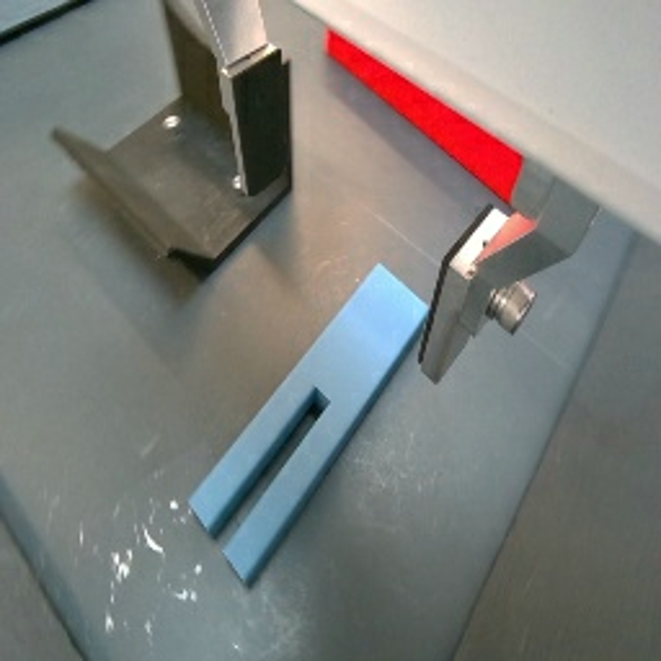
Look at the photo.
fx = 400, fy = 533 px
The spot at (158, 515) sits 200 mm from the camera.
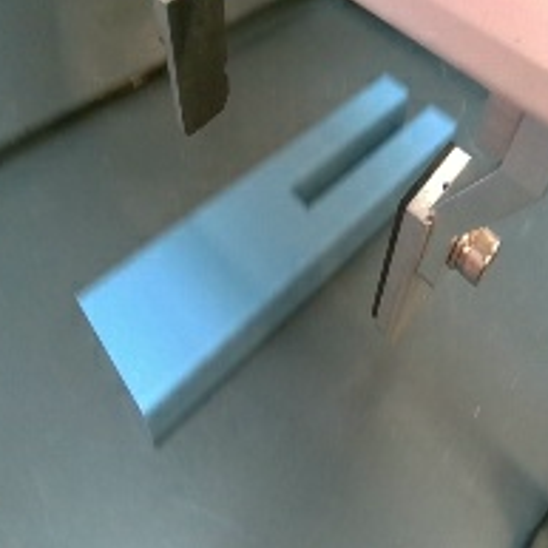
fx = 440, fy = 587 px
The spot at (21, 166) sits 187 mm from the camera.
